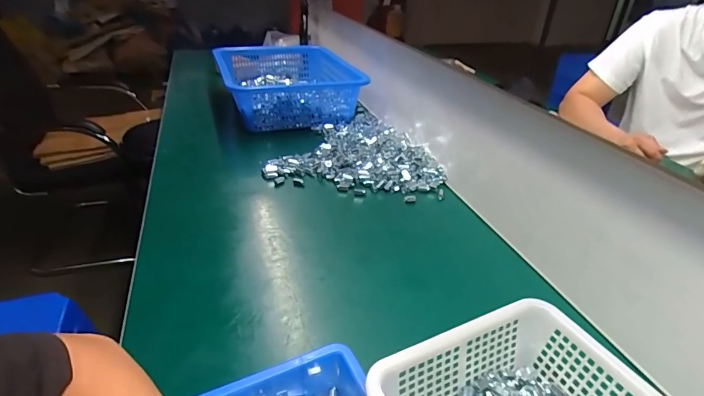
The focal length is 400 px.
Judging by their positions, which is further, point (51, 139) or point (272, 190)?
point (51, 139)

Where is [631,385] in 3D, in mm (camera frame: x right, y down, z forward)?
(254, 170, 365)

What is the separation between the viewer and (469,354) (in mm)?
412

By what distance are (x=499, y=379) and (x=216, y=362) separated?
0.316 metres

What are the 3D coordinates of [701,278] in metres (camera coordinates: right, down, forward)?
(0.364, 0.084, 0.418)

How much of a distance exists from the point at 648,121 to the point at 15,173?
197.4 cm

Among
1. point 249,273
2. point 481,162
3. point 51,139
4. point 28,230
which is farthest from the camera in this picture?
point 28,230

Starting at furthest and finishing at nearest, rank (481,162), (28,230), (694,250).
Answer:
(28,230) > (481,162) > (694,250)

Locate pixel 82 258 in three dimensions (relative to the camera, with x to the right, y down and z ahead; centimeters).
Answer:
(-106.3, 24.0, 158.3)

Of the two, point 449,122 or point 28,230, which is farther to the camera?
point 28,230

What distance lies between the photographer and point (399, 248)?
0.628 m

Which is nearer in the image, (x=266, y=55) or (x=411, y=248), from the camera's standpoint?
(x=411, y=248)

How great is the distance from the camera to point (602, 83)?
1.095 metres

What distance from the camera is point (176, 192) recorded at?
0.798m

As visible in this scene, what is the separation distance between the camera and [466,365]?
41.5cm

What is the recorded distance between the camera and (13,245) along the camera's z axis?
1567mm

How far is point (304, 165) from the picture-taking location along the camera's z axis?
0.838m

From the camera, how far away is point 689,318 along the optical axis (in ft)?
1.419

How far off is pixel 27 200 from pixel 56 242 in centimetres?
20.8

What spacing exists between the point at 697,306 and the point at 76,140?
168.1cm

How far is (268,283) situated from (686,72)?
1.114 metres

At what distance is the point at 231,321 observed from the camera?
1.646 feet

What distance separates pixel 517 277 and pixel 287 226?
1.214 ft
